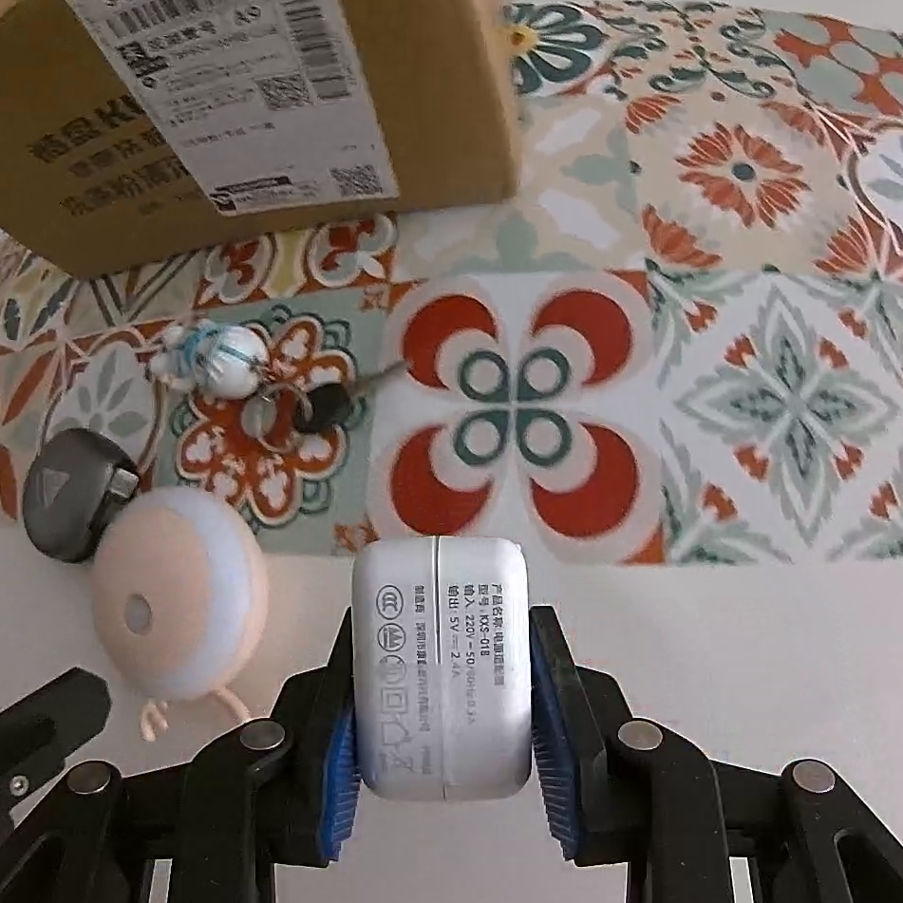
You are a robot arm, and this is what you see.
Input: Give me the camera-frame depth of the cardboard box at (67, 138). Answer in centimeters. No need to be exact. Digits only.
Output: 15
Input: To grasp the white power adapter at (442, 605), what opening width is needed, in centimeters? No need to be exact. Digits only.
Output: 3
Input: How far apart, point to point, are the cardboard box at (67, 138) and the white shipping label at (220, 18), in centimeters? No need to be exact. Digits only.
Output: 8
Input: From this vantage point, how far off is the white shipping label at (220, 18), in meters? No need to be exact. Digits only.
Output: 0.12
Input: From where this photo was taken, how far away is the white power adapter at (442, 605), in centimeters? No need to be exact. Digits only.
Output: 9
